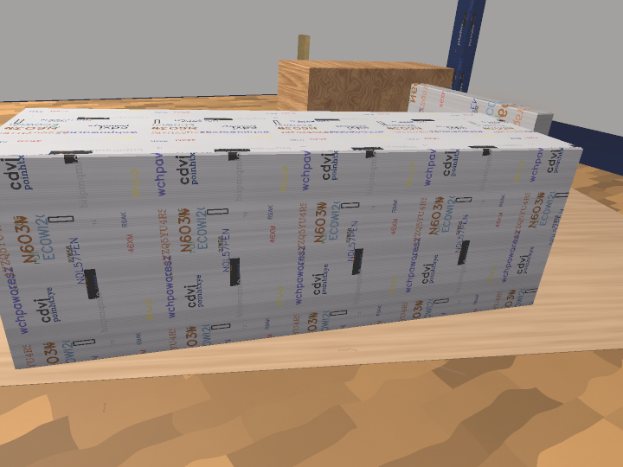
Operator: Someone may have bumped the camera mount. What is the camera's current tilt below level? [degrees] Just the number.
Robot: 25
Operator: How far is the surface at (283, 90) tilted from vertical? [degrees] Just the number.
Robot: 0
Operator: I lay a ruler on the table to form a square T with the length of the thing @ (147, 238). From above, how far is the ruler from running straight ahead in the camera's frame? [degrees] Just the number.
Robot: 16
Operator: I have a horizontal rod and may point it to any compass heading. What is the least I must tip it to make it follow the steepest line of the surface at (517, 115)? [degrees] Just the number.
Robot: 90
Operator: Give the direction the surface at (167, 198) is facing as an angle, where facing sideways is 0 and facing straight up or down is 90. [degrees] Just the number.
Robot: 0
